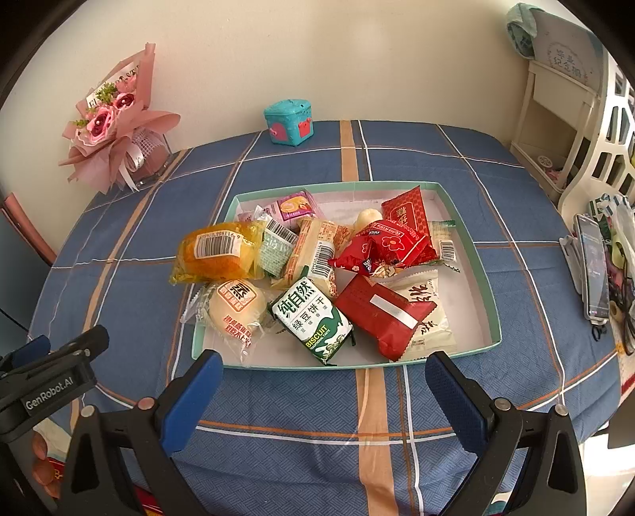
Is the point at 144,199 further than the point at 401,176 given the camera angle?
Yes

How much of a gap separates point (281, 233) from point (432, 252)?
0.507 ft

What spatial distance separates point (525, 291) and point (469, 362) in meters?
0.132

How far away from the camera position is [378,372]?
206mm

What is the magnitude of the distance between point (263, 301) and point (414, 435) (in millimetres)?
178

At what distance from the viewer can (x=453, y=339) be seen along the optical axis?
198 mm

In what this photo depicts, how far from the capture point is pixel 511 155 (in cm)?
40.2

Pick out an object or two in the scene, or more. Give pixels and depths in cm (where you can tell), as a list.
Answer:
- white shelf (556, 118)
- small teal box (289, 120): 38.9 cm
- shallow green-rimmed tray (488, 286): 20.6 cm
- phone (593, 270)
- green biscuit pack (312, 317): 19.5 cm
- red pack (383, 315): 19.1 cm

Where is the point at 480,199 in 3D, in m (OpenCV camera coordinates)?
(0.252, -0.128, 0.314)

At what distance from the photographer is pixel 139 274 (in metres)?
0.301

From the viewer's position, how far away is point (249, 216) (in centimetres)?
28.1

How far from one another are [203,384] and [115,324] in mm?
308

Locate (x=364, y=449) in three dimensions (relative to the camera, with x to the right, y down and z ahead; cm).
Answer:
(3.5, 14.1, 16.4)

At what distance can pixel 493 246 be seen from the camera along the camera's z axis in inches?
10.46

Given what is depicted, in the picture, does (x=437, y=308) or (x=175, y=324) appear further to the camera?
(x=175, y=324)

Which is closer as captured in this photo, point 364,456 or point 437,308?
point 364,456

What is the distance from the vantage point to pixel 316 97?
447 millimetres

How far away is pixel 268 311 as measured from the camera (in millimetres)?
198
